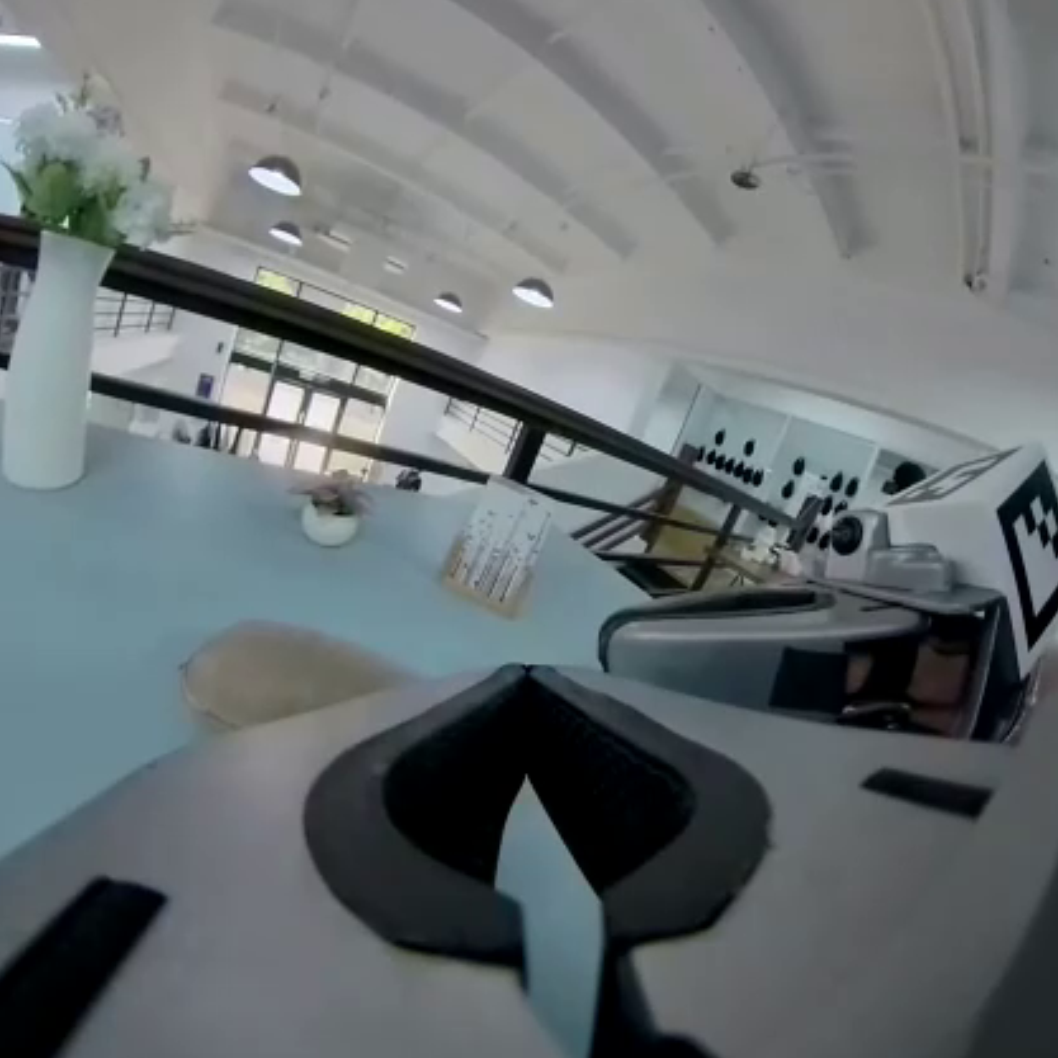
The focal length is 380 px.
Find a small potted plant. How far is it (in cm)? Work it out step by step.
Pixel: (333, 508)
Endpoints: (326, 478), (345, 542)
Span in the image = √((345 - 326)² + (542 - 478)²) = 67 px
True span ≈ 7.1 cm
Depth = focal length × true span / span in the image = 380 × 7.1 / 67 = 40.3 cm
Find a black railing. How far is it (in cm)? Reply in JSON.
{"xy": [541, 422], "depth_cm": 90.1}
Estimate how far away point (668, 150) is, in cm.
268.2
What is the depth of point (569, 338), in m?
5.395
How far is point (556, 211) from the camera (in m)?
4.027
